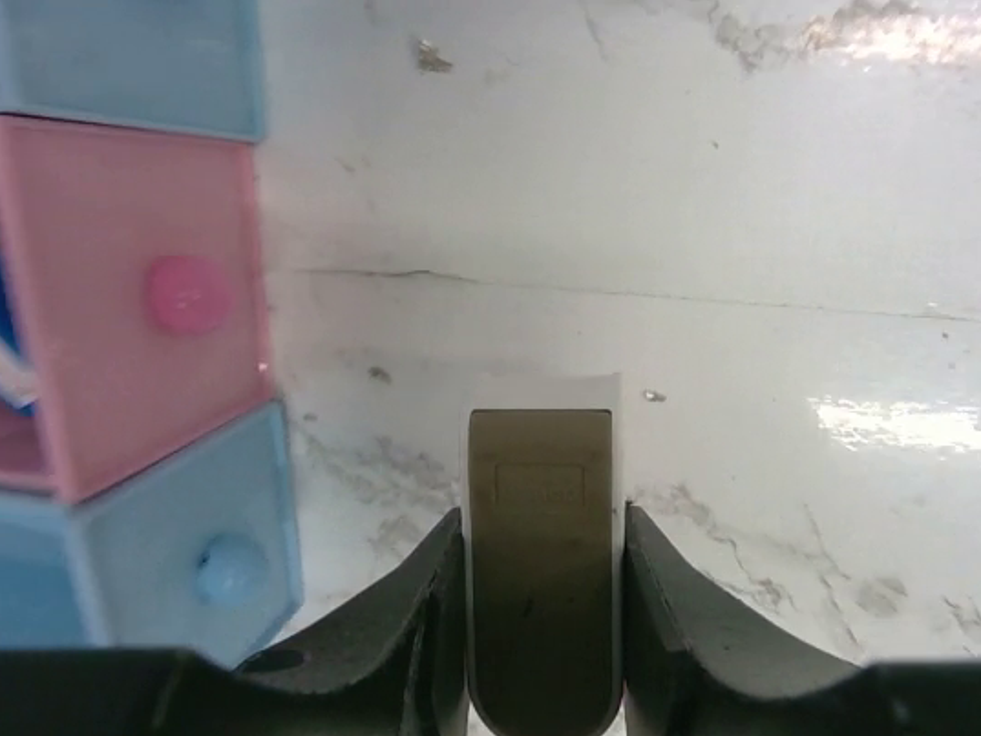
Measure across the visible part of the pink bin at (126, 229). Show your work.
Real span ≈ 7.5 cm
Edge pixels: (116, 128), (116, 481)
Span in the image = 481 - 128 = 353 px
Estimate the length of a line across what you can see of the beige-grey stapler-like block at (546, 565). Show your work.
Real span ≈ 2.5 cm
Edge pixels: (468, 565), (618, 565)
Span in the image = 618 - 468 = 150 px
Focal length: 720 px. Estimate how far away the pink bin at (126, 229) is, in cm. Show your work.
Distance from the camera = focal length × real span / span in the image = 720 × 7.5 / 353 = 15.3 cm
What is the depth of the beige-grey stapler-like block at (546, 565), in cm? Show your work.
Distance from the camera = focal length × real span / span in the image = 720 × 2.5 / 150 = 12.0 cm
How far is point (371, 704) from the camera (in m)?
0.068
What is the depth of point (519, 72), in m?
0.175
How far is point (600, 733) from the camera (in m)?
0.122
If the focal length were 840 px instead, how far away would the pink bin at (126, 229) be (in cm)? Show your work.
Distance from the camera = focal length × real span / span in the image = 840 × 7.5 / 353 = 17.8 cm
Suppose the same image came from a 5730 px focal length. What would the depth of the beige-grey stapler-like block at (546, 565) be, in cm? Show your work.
Distance from the camera = focal length × real span / span in the image = 5730 × 2.5 / 150 = 95.5 cm
